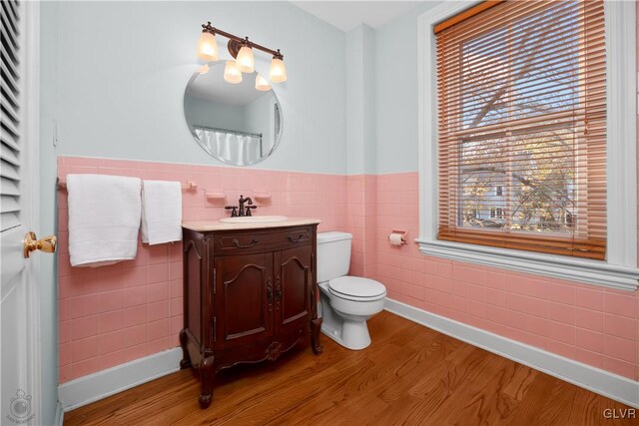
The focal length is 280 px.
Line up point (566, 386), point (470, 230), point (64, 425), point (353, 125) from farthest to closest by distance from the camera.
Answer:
point (353, 125), point (470, 230), point (566, 386), point (64, 425)

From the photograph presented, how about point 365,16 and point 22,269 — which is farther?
point 365,16

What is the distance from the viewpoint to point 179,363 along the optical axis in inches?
66.9

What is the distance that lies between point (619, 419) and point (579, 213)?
0.98 meters

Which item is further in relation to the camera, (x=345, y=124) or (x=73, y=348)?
(x=345, y=124)

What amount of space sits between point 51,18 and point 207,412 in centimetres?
187

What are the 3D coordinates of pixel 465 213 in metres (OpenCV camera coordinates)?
(1.06, 0.01, 2.06)

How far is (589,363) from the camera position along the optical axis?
1529 millimetres

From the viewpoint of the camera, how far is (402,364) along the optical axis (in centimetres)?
173

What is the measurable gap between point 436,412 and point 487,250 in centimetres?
104

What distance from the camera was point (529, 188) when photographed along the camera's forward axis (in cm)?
173

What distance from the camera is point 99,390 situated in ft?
4.78

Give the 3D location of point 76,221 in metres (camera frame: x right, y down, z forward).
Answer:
(-1.10, 0.04, 1.29)

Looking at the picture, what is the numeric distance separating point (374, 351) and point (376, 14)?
2.58 m

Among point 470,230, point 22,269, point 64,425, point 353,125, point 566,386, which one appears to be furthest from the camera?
point 353,125

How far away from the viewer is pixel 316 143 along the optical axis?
2361mm

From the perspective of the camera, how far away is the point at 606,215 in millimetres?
1459

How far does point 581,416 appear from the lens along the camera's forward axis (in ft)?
4.34

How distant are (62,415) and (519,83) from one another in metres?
3.02

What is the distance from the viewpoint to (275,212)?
209 cm

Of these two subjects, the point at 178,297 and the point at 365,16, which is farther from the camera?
the point at 365,16

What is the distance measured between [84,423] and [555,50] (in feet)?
10.1

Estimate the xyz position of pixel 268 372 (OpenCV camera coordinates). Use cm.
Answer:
(-30, 93, 166)
